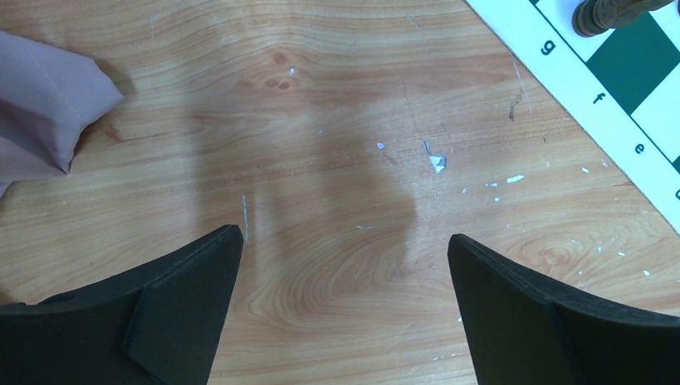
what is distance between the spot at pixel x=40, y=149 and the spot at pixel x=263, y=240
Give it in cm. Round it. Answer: 10
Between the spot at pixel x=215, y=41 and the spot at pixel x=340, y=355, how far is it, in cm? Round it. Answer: 16
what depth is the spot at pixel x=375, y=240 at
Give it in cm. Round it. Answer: 18
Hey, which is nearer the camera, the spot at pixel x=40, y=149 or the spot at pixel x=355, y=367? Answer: spot at pixel x=40, y=149
